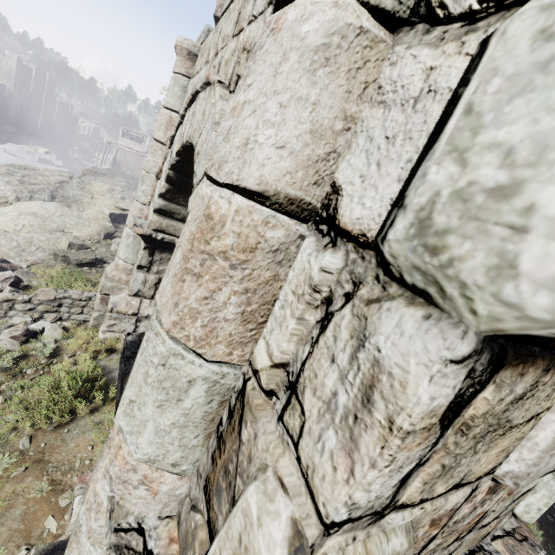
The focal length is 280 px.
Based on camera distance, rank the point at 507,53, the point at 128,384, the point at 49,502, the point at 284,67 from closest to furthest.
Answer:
the point at 507,53, the point at 284,67, the point at 128,384, the point at 49,502

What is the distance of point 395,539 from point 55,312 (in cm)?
742

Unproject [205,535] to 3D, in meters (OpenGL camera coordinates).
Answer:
(-0.28, -1.02, -1.10)

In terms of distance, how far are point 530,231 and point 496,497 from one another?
67.8 inches

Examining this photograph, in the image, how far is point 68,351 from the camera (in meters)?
5.45

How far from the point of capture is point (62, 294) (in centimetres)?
602

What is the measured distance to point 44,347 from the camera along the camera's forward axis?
5.41m

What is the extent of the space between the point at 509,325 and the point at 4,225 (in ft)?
50.3

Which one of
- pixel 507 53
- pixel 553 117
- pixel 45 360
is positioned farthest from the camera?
pixel 45 360

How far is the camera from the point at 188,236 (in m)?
1.10

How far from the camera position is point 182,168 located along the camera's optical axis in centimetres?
452

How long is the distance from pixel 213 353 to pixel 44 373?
5.53 meters

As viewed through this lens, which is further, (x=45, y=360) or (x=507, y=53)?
(x=45, y=360)

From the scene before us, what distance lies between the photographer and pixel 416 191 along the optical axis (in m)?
0.60

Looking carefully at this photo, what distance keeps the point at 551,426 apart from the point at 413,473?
75cm

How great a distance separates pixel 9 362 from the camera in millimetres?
4746

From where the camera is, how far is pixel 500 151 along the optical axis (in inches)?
18.4

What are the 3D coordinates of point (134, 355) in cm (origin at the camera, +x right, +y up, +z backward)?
(-115, -62, -223)

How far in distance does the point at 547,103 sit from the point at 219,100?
2.31 m

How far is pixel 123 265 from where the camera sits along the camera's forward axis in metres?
6.14

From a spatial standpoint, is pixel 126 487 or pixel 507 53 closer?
pixel 507 53

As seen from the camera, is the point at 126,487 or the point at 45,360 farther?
the point at 45,360

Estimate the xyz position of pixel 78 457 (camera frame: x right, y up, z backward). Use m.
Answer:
(-2.60, -2.35, -3.62)
